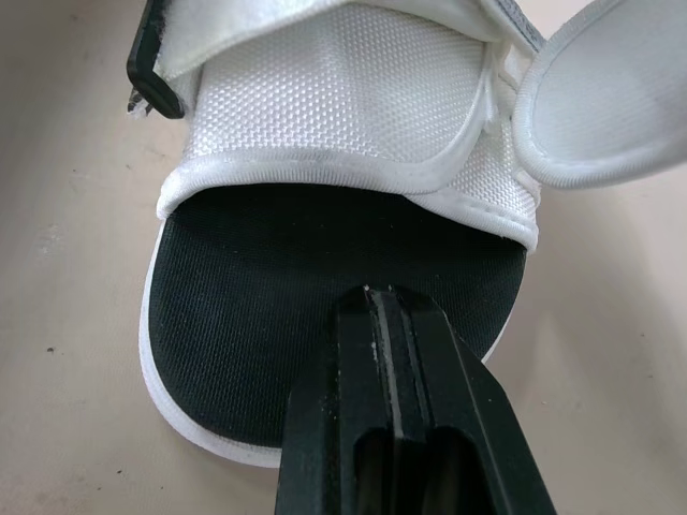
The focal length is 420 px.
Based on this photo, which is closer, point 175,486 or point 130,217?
point 175,486

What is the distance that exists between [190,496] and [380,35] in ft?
0.346

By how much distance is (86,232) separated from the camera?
0.117 meters

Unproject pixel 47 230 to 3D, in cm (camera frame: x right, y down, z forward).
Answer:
(-8.3, -0.8, 11.5)

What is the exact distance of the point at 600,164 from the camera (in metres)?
0.086

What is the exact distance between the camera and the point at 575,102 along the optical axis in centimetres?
9.4

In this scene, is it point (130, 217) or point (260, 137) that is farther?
point (130, 217)

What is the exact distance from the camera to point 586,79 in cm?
9.3

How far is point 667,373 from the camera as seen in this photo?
122 mm

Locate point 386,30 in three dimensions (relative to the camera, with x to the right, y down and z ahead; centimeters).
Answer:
(0.9, -5.0, 9.0)

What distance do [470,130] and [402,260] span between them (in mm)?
35

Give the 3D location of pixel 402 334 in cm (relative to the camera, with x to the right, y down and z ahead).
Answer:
(0.9, 1.2, 6.8)

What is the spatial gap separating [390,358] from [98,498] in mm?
71

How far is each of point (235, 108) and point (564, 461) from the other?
11.2 cm

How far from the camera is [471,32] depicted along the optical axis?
10.0 centimetres

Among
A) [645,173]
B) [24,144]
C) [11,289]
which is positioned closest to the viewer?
[645,173]

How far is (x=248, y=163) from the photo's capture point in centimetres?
7.9

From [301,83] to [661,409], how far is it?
5.05 inches

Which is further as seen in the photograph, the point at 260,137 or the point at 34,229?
the point at 34,229

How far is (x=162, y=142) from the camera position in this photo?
0.455 feet

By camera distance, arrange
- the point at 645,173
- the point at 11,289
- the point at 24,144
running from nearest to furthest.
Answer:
the point at 645,173 < the point at 11,289 < the point at 24,144

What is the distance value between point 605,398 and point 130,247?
0.453 ft

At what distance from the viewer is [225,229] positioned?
0.096m
